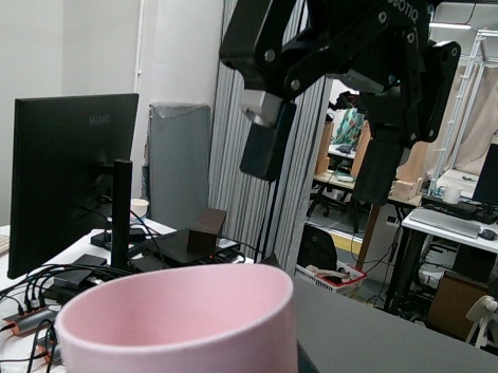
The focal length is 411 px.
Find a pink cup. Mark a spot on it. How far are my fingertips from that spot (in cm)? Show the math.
Where the fingertips would meet: at (200, 367), depth ≈ 16.4 cm
Pink cup: at (181, 361), depth ≈ 8.8 cm
Ahead = object depth - fingertip depth = 8.8 - 16.4 = -7.6 cm
Right of the fingertips ≈ 0.1 cm
Down from the fingertips ≈ -3.0 cm
Total distance = sqrt(ahead^2 + right^2 + down^2) = sqrt((-7.6)^2 + 0.1^2 + (-3.0)^2) = 8.2 cm
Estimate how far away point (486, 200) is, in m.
2.248
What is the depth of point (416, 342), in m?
0.982
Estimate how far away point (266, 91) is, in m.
0.214
